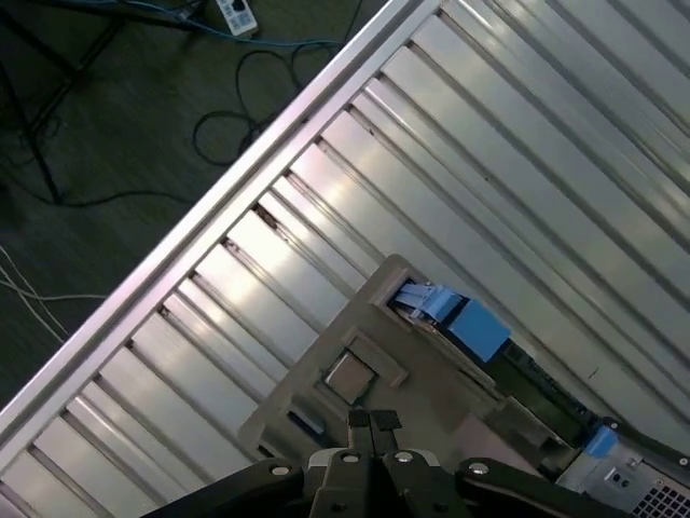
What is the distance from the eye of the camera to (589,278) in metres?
0.381

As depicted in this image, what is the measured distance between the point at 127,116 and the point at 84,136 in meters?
0.132

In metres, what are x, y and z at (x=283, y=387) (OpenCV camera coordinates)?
(-0.050, 0.105, 0.361)

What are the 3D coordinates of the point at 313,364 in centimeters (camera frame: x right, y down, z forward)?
(-2.5, 8.4, 36.1)

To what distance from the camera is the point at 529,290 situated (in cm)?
37.9

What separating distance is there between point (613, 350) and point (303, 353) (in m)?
0.277

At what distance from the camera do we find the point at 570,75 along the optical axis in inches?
15.18

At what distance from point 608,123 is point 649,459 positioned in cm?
28.4

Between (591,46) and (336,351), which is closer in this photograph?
(336,351)

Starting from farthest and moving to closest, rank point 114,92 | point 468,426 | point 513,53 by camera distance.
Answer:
point 114,92 → point 513,53 → point 468,426

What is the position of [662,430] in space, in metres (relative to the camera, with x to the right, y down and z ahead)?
(0.287, 0.149, 0.379)

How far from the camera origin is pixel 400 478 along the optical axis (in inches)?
4.16

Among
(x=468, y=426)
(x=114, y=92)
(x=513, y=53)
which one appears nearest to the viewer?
(x=468, y=426)

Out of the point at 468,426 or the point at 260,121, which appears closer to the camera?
the point at 468,426

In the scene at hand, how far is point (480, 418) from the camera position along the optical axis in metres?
0.367

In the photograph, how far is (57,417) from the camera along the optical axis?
0.361 m

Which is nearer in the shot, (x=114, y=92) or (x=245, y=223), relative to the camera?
(x=245, y=223)

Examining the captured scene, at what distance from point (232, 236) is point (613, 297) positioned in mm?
344

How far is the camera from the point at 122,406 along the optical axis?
1.202ft

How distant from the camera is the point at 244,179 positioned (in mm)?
377

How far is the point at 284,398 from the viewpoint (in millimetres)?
359

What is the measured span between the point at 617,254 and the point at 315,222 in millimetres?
273

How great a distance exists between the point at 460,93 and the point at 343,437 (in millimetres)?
317
